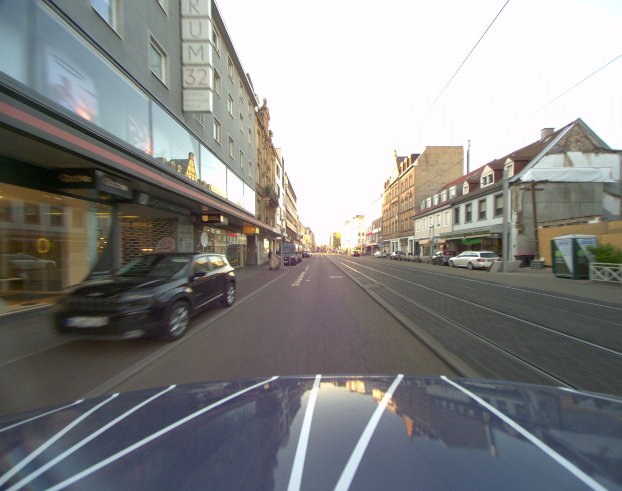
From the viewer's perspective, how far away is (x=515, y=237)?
65.3 feet

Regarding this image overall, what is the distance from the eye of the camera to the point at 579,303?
6642 mm

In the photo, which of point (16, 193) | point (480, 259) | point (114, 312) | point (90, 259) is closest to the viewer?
point (114, 312)

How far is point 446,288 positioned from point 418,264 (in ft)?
60.1

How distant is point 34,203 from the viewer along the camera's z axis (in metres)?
7.13

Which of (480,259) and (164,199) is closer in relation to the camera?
(164,199)

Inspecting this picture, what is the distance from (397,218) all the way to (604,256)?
40.9 meters

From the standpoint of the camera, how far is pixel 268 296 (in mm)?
9131

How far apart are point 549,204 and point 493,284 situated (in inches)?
615

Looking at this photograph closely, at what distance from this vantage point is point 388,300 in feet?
24.1

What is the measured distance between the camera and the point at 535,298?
7392 mm

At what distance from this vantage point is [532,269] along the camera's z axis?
17.8m

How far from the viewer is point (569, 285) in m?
11.2

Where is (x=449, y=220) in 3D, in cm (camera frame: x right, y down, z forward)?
(1778, -315, 3068)

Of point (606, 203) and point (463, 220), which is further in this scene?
point (463, 220)

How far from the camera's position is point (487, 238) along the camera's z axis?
24.0 meters

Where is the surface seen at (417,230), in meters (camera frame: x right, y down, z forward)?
(18.14, -2.46, 40.71)

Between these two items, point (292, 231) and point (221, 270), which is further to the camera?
point (292, 231)

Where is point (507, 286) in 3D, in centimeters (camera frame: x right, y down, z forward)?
(863, 180, 1032)

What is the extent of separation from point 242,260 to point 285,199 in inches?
1098

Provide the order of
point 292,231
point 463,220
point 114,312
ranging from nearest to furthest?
1. point 114,312
2. point 463,220
3. point 292,231

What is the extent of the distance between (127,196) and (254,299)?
477cm

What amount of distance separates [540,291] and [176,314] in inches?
493
